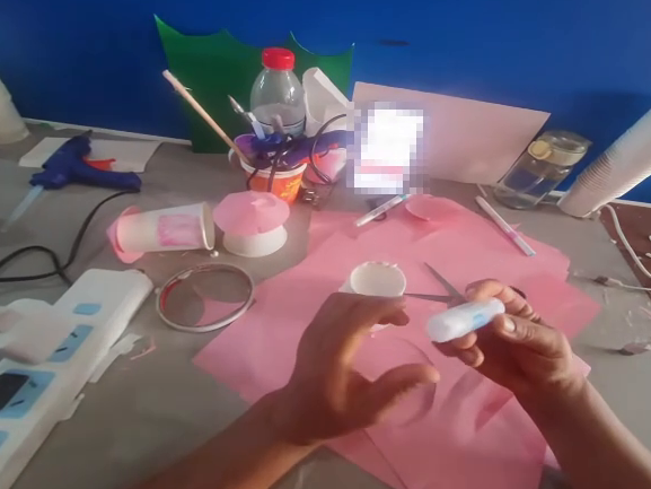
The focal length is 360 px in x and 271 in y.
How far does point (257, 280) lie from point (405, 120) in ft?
1.026

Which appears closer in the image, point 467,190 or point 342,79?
point 342,79

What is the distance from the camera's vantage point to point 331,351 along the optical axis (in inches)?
9.26

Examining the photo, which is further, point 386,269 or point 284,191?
point 284,191

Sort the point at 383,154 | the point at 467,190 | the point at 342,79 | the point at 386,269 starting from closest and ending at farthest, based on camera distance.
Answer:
the point at 386,269 < the point at 342,79 < the point at 383,154 < the point at 467,190

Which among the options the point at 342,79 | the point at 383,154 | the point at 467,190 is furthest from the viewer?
the point at 467,190

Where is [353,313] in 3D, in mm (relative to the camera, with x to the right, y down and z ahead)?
(19, 54, 238)

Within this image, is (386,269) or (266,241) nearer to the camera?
(386,269)

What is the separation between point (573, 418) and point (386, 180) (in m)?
0.401

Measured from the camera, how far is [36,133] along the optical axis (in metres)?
0.550

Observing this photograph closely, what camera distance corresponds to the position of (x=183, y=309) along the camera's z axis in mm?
394

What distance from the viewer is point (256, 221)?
1.231 ft

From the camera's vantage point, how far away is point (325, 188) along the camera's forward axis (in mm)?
516

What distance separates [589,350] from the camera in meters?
0.385

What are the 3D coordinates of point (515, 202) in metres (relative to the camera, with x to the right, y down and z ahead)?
(0.304, -0.084, 0.531)

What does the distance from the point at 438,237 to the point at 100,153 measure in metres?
0.486

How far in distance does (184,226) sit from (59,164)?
23.3 cm

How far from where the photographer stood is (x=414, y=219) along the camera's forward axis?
0.480 meters

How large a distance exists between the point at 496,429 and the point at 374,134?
0.415 meters

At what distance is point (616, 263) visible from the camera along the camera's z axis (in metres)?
0.458

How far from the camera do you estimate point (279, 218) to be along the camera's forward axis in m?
0.387

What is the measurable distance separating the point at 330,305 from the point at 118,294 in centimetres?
21.1

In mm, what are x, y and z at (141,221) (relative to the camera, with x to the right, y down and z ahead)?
(-179, -35, 397)
